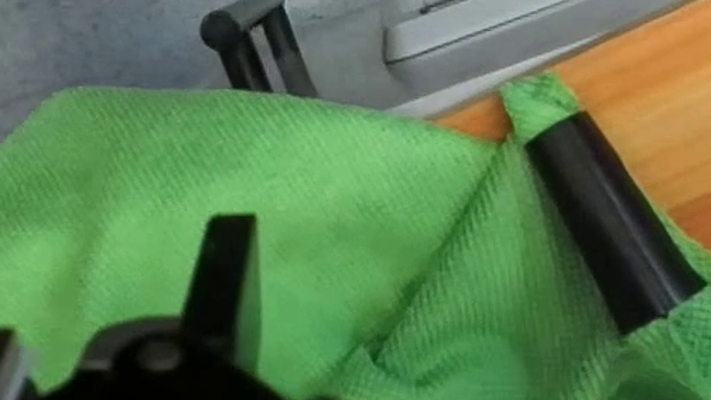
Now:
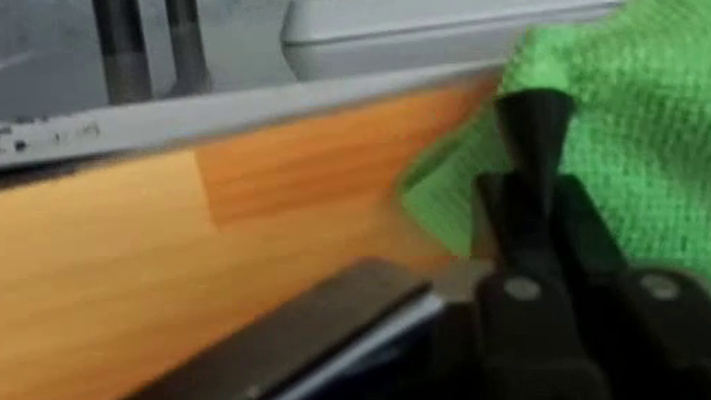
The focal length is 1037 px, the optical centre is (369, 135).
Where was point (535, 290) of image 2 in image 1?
on the gripper
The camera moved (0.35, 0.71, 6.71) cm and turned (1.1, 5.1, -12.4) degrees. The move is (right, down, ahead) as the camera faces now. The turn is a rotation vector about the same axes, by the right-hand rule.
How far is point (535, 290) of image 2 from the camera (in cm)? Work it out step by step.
Match in image 1: it moves with the camera, so can't triangulate
Depth by eye ~ 12.7 cm
